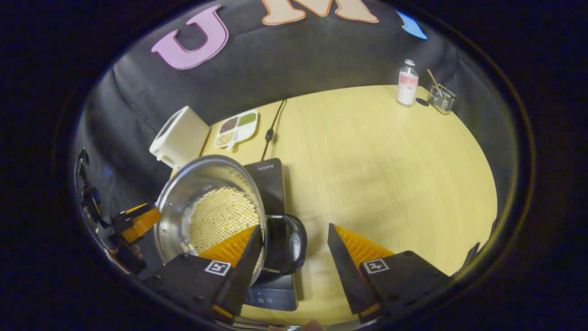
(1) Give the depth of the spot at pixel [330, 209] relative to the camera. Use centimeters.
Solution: Looks like 25.9 centimeters.
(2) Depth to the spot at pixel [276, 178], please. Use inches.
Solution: Around 10.4 inches.
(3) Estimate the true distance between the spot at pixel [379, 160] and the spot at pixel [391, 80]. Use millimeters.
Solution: 454 millimeters or so.
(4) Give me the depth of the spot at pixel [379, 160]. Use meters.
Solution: The depth is 0.284 meters.
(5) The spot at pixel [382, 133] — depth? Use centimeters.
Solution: The spot at pixel [382, 133] sits about 31.9 centimeters away.
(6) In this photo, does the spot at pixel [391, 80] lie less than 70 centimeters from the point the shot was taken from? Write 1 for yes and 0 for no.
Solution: 1
